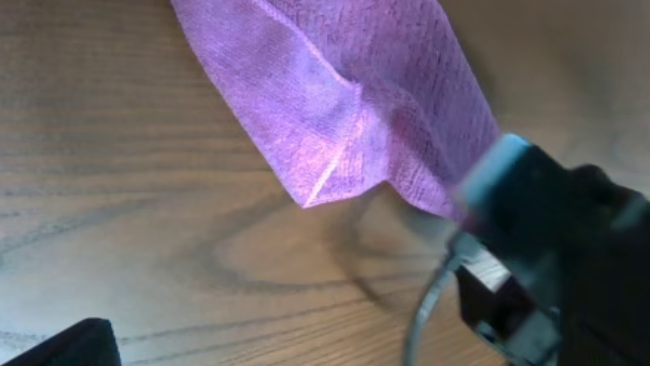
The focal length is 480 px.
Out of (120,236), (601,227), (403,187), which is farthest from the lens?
(403,187)

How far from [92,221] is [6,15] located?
0.097 metres

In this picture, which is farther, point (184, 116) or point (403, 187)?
point (403, 187)

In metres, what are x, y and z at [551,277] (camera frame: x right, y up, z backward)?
(0.101, -0.042, -0.214)

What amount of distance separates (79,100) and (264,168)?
10.1 centimetres

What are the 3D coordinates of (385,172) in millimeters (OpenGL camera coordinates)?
(39, 7, -313)

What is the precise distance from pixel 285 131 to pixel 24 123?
0.119m

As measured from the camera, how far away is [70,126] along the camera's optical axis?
0.722 ft

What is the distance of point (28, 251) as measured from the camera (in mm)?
217

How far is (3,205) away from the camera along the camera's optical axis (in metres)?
0.210

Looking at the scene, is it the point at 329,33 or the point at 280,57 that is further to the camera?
the point at 329,33

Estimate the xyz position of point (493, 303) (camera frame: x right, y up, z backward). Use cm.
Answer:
(9.1, -6.4, -25.9)

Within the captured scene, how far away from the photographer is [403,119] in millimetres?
292

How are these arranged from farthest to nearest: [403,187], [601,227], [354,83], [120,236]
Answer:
1. [403,187]
2. [354,83]
3. [120,236]
4. [601,227]

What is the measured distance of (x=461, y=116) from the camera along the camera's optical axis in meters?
0.326

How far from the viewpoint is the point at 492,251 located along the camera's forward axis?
219 mm

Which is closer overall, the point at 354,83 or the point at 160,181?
the point at 160,181

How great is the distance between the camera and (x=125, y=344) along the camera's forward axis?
0.245 m

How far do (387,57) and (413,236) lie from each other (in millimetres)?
128

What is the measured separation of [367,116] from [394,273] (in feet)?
0.396

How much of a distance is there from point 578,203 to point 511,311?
67 millimetres

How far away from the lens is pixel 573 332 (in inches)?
3.30

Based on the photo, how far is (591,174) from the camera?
23.6cm
